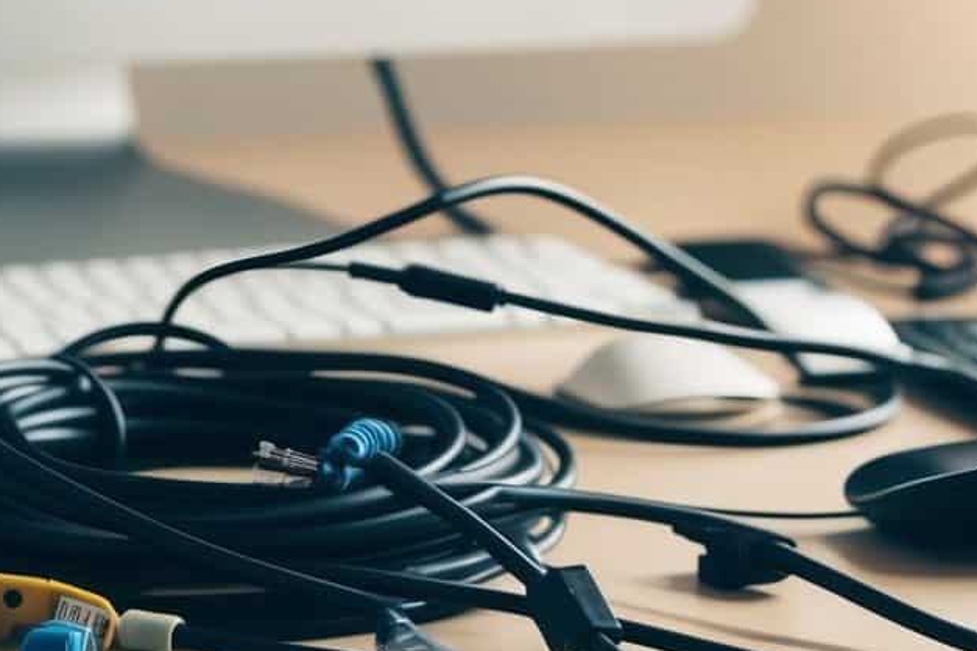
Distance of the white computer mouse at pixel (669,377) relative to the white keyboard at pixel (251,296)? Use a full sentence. The distance separating the white keyboard at pixel (251,296) and the white computer mouse at pixel (669,377) is roughly 17.8 centimeters.
